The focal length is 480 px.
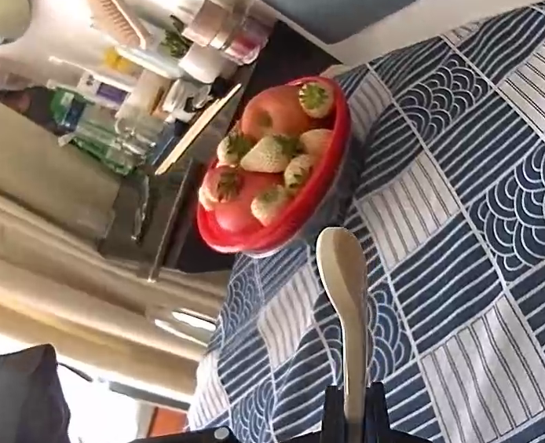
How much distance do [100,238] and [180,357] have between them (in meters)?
0.355

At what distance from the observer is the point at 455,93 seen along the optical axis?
0.366 metres

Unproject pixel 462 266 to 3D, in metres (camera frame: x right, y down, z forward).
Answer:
(0.120, 0.027, 0.288)

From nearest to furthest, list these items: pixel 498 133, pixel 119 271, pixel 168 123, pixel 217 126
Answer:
pixel 498 133 < pixel 217 126 < pixel 168 123 < pixel 119 271

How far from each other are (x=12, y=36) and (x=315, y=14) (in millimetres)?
681

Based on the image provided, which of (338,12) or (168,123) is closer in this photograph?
(338,12)

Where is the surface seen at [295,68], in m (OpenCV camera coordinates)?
(0.027, -0.205, 0.627)

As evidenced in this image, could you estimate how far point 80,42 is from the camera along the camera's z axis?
810 mm

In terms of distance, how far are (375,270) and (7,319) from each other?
3.093 feet

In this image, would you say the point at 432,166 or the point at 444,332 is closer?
the point at 444,332

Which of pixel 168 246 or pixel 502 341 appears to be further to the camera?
pixel 168 246

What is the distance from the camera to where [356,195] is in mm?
402

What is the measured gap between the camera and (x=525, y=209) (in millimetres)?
261

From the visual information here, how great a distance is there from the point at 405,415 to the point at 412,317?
0.066 m

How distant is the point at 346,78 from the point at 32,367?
1.475 ft

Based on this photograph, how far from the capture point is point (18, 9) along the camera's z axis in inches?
29.24

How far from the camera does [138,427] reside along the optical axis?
4.486 ft

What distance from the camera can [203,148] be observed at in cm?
64.5

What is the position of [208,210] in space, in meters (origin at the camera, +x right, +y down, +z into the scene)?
(-0.061, -0.011, 0.460)

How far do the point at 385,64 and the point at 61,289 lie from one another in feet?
2.778

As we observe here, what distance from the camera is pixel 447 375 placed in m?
0.263

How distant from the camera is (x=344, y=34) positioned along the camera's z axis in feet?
1.937

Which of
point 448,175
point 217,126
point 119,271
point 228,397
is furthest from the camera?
point 119,271
